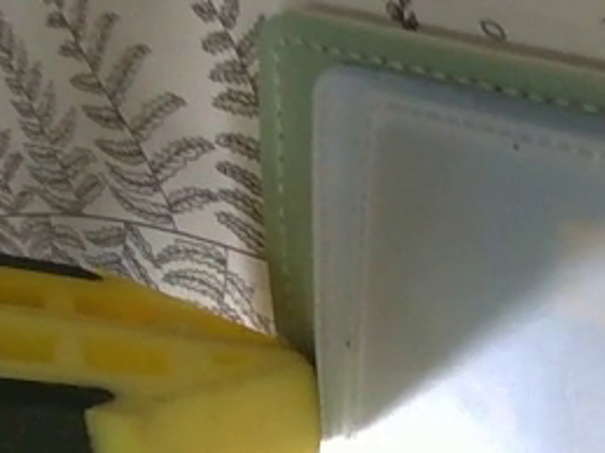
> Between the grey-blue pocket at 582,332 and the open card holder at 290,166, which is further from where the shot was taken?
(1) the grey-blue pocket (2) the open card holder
(2)
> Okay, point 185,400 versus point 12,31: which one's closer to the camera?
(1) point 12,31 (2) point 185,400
(2)
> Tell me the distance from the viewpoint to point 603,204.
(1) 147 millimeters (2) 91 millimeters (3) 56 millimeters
(2)
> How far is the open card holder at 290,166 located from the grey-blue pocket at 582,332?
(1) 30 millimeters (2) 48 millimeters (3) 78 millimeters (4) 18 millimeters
(2)
